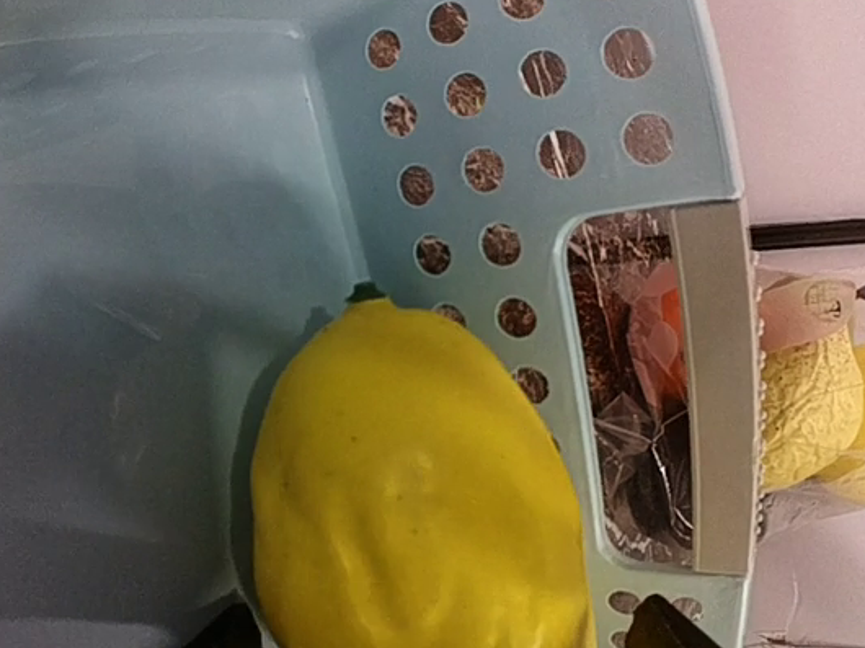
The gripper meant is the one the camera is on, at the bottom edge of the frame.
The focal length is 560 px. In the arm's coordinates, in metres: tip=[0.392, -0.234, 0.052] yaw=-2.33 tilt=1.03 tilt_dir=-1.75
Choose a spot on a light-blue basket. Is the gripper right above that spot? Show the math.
Light-blue basket: pixel (167, 154)
Where the gripper would land: (448, 634)
Offset right in the picture: about -0.037 m
Offset up in the picture: about 0.087 m
Picture right, in the arm's axes = (cos(yaw), sin(yaw)) = (cos(-2.33), sin(-2.33)) = (-0.688, -0.725)
Picture up, in the arm's axes = (-sin(yaw), cos(yaw)) = (0.725, -0.688)
Move = offset right * picture right + offset up * picture up = -0.037 * (-0.688, -0.725) + 0.087 * (0.725, -0.688) = (0.089, -0.033) m
Target = tip + move = (0.392, -0.234) + (0.089, -0.033) = (0.481, -0.267) m
Length of the move = sqrt(0.089^2 + (-0.033)^2) = 0.095 m
Lined up (within 0.02 m)? 0.095 >= 0.02, so no
